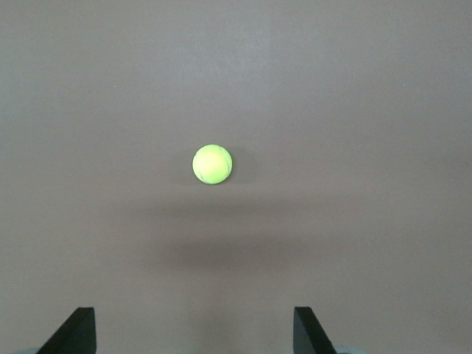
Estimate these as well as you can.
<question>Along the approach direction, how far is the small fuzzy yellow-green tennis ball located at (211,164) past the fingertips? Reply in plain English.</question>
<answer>Moving straight along its axis, the tool tip reaches the level of the small fuzzy yellow-green tennis ball located at (211,164) after 0.397 metres.</answer>
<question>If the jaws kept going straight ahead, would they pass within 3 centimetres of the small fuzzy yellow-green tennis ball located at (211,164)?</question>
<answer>No.</answer>
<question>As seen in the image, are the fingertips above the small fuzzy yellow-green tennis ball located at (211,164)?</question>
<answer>No.</answer>
